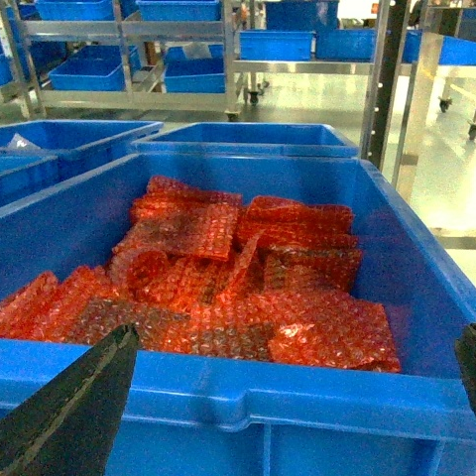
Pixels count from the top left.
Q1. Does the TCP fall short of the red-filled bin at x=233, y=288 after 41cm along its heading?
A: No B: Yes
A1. A

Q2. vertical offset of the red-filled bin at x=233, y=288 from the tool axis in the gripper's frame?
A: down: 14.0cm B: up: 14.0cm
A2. A

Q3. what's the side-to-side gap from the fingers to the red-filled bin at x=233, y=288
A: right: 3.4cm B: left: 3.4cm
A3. B

